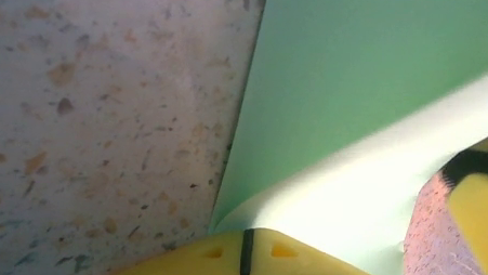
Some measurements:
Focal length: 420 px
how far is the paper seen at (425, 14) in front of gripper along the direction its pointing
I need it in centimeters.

2.8 cm.

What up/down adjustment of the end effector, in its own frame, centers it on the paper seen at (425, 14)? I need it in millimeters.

46 mm up.

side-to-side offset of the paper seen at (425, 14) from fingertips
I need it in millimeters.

41 mm to the right.

